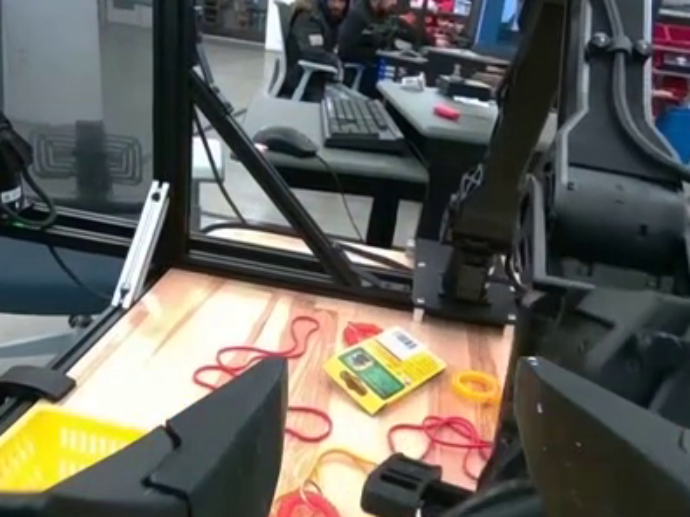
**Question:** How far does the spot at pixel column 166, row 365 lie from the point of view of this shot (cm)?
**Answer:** Around 52.2 centimetres.

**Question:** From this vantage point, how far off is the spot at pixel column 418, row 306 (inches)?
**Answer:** Somewhere near 26.1 inches.

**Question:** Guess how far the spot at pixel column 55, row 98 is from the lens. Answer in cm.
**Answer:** Roughly 154.8 centimetres.

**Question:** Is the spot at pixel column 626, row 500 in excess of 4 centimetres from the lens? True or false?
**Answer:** true

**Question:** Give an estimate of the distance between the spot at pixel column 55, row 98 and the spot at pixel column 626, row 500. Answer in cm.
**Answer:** About 175.3 centimetres, straight-line.

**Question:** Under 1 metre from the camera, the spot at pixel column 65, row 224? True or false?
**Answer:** true

